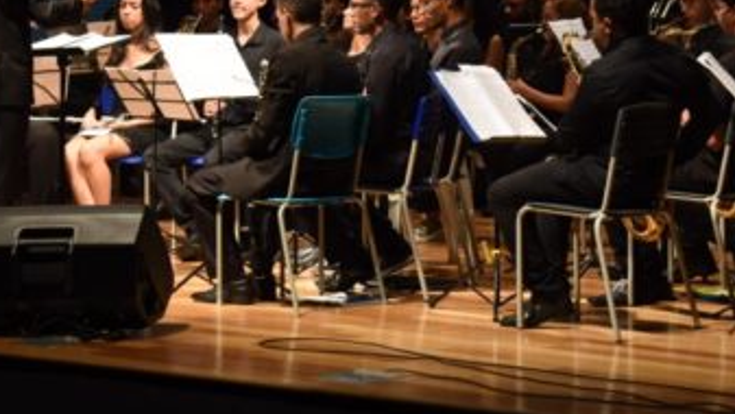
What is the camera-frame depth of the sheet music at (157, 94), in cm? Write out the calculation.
Opposite edges: (105, 69), (198, 120)
Real size parallel to the image plane: about 42.1 cm
Size in the image = sqrt((198 - 105)^2 + (120 - 69)^2) = 106 px
Focal length: about 1950 px
Distance = focal length * real size / size in the image = 1950 * 42.1 / 106 = 774.5 cm
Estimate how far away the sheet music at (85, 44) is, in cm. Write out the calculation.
Opposite edges: (32, 43), (119, 42)
Real size parallel to the image plane: about 34.2 cm
Size in the image = sqrt((119 - 32)^2 + (43 - 42)^2) = 87 px
Distance = focal length * real size / size in the image = 1950 * 34.2 / 87 = 766.6 cm
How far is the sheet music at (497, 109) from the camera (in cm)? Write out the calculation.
Opposite edges: (432, 72), (547, 137)
Real size parallel to the image plane: about 45.2 cm
Size in the image = sqrt((547 - 432)^2 + (137 - 72)^2) = 132 px
Distance = focal length * real size / size in the image = 1950 * 45.2 / 132 = 667.7 cm
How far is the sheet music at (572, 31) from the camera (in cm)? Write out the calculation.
Opposite edges: (546, 23), (592, 41)
Real size parallel to the image plane: about 20.1 cm
Size in the image = sqrt((592 - 546)^2 + (41 - 23)^2) = 49 px
Distance = focal length * real size / size in the image = 1950 * 20.1 / 49 = 799.9 cm
